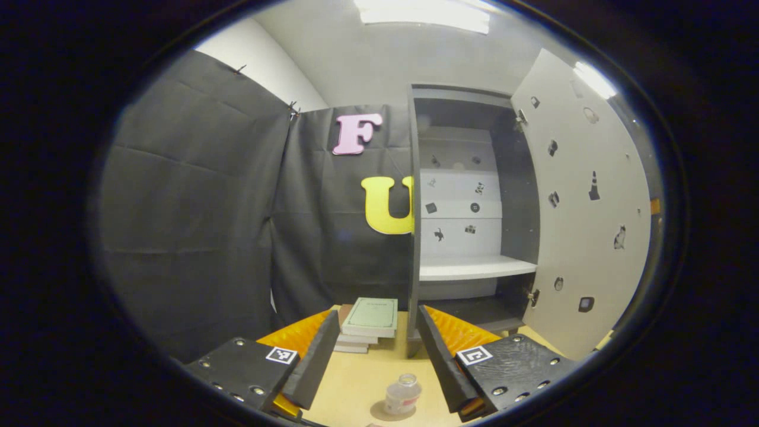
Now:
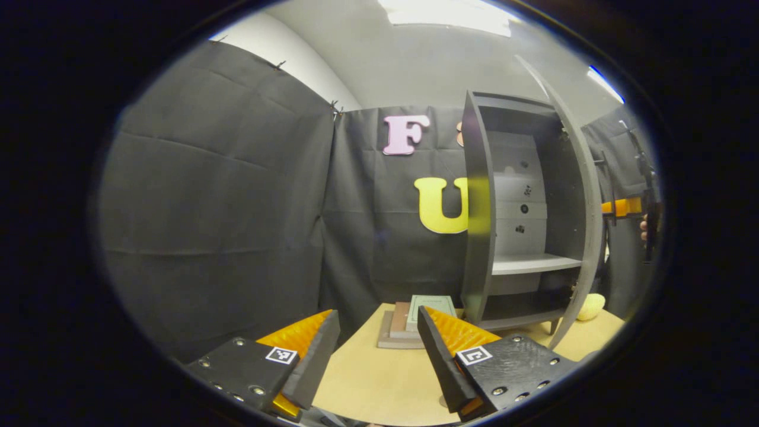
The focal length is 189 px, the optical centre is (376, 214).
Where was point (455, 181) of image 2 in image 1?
[403, 180]
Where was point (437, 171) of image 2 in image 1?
[385, 170]
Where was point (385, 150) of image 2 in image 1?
[335, 150]
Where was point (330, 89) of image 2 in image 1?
[291, 90]
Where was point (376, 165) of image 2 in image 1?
[325, 165]
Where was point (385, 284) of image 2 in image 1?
[334, 286]
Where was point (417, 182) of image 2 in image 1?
[364, 182]
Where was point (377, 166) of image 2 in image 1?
[325, 166]
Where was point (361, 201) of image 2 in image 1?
[308, 202]
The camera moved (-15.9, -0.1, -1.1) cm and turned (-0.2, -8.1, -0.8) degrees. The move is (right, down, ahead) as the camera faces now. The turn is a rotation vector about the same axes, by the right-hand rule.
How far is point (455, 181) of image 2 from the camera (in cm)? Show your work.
Match in image 1: (403, 180)
Lens distortion: too large to triangulate
Depth ≈ 102.2 cm
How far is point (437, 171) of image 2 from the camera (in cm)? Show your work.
Match in image 1: (385, 170)
Lens distortion: too large to triangulate
Depth ≈ 108.0 cm
